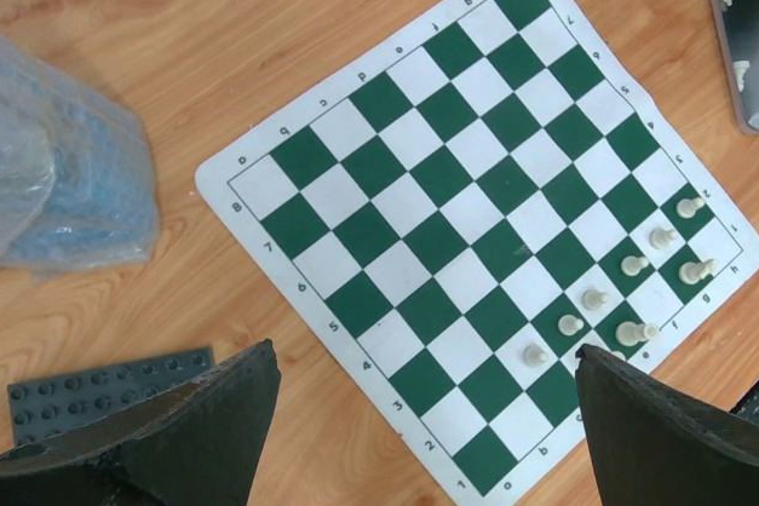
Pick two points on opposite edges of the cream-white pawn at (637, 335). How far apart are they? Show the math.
Actual span: about 2.9 cm
Opposite edges: (616, 332), (655, 338)
Apparent span = sqrt((655 - 616)^2 + (338 - 332)^2) = 39 px
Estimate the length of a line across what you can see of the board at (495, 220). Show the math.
Actual span: about 33.6 cm
Opposite edges: (333, 355), (648, 94)
Apparent span = sqrt((648 - 333)^2 + (355 - 94)^2) = 409 px
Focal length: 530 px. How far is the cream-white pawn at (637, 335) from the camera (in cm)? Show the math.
Distance = focal length * actual span / apparent span = 530 * 2.9 / 39 = 39.4 cm
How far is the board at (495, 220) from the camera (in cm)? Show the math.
Distance = focal length * actual span / apparent span = 530 * 33.6 / 409 = 43.5 cm
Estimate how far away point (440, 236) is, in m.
0.40
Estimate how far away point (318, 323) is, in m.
0.38
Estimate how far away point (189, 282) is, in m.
0.37
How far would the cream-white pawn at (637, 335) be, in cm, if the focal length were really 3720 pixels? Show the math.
Distance = focal length * actual span / apparent span = 3720 * 2.9 / 39 = 276.6 cm
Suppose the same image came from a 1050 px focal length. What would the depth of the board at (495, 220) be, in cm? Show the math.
Distance = focal length * actual span / apparent span = 1050 * 33.6 / 409 = 86.3 cm
